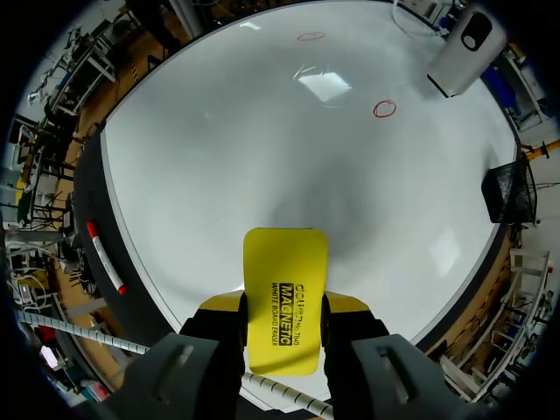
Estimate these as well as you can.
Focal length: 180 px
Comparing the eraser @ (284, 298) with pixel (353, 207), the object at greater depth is pixel (353, 207).
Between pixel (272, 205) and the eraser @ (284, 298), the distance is 94 millimetres.
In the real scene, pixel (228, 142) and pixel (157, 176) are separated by 96 millimetres, point to point.
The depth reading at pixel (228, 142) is 174 millimetres.
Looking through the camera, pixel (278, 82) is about 176 millimetres away.
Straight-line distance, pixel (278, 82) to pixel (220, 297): 219 millimetres.
